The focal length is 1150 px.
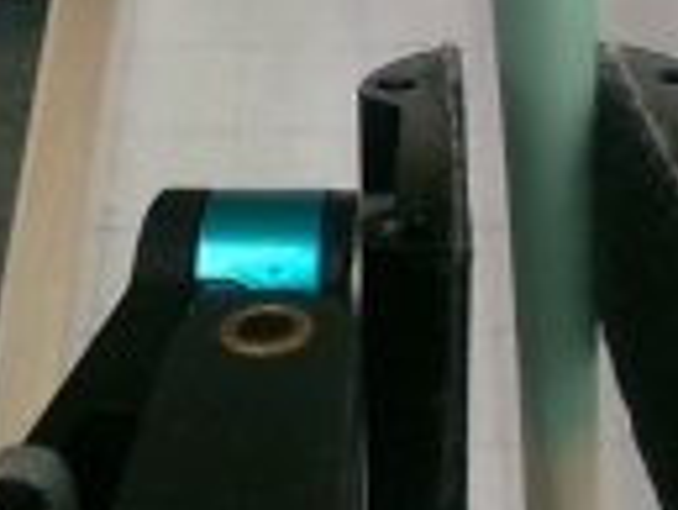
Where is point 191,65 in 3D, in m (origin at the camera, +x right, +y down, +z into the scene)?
(-0.029, -0.038, 0.226)

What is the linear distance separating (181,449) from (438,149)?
0.124 ft

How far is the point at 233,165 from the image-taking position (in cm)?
21.7

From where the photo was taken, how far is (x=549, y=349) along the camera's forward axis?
0.101m

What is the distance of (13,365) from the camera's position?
0.208 metres

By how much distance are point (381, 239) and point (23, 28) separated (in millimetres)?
279

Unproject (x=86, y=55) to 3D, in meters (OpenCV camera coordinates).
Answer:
(-0.051, -0.041, 0.232)

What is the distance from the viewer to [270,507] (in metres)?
0.055

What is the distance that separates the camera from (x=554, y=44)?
91mm

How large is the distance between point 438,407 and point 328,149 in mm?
139

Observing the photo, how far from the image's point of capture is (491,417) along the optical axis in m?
0.196

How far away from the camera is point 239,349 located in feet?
0.226

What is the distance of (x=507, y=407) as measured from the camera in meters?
0.196

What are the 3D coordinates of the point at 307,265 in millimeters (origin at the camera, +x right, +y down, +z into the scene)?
(-2, 1, 81)

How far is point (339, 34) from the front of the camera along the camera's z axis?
0.228 meters

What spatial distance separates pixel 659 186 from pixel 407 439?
2.6 centimetres
